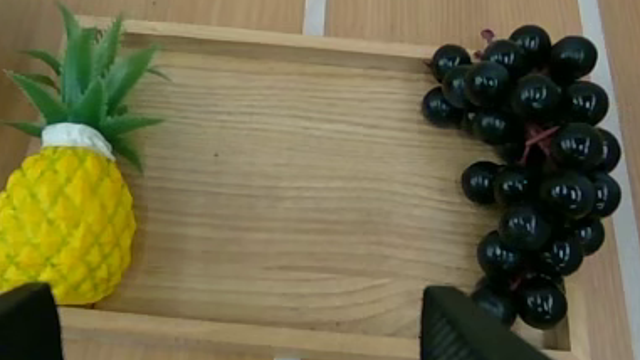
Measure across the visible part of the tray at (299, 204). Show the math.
Physical size ≈ 15.9 cm
Edge pixels: (271, 353), (298, 36)
Size in pixels = sqrt((298 - 271)^2 + (353 - 36)^2) = 318 px
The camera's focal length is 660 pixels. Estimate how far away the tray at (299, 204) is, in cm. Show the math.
Depth = focal length * physical size / size in pixels = 660 * 15.9 / 318 = 33.0 cm
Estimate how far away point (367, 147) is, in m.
0.335
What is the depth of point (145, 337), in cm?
29.6
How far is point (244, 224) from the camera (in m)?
0.315
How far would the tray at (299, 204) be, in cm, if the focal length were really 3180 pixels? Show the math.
Depth = focal length * physical size / size in pixels = 3180 * 15.9 / 318 = 159.0 cm
